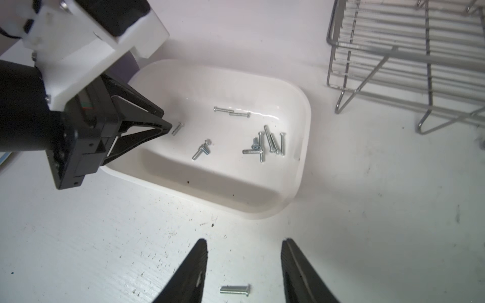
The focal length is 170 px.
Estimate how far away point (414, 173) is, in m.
0.224
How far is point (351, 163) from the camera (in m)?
0.235
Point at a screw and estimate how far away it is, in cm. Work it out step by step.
Position in the image: (216, 108)
Opposite edges: (213, 108), (233, 110)
Size in pixels = sqrt((233 - 213)**2 + (110 - 108)**2) = 20 px
True size ~ 3.3 cm
Depth = focal length * true size / size in pixels = 170 * 3.3 / 20 = 28.1 cm
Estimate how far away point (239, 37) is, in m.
0.350
